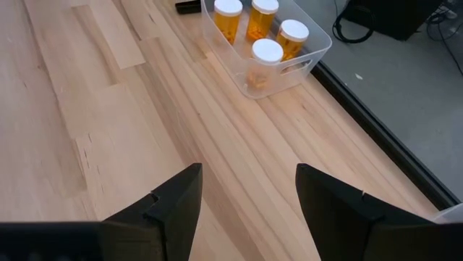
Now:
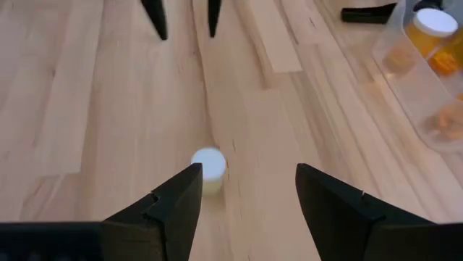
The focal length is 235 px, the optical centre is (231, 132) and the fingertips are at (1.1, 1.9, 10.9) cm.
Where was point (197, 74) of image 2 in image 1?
[45, 84]
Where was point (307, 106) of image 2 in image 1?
[153, 90]
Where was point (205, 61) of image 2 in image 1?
[52, 71]
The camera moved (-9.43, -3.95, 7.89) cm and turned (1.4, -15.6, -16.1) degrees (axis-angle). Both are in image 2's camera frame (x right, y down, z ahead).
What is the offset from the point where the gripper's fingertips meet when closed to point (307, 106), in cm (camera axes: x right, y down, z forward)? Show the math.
Same point in image 1: (153, 90)
Lens distortion: small
Corrected for the turn = (153, 90) rotated by (-1.4, 15.6, 16.1) degrees = (232, 87)
Disparity in x = 232 − 307 = -75 px
Pixels from centre = 232 − 231 = 1 px
Depth = (focal length × move right − pixels from centre × move ahead) ÷ disparity = (235 × (-9.43) − 1 × 7.89) ÷ (-75) = (-2216.05 − 7.89) ÷ (-75) = -2223.94 ÷ (-75) = 29.7 cm
Right of the camera = (x − centre x) × depth ÷ focal length = (307 − 231) × 29.7 ÷ 235 = 9.6 cm
Down from the camera = (y − centre y) × depth ÷ focal length = (106 − 132) × 29.7 ÷ 235 = -3.3 cm
From the fingertips = (right, down, depth) − fingertips = (9.6, -3.3, 29.7) − (1.1, 1.9, 10.9) = (8.5, -5.2, 18.8) cm
Would closing now pinch that exact spot? no
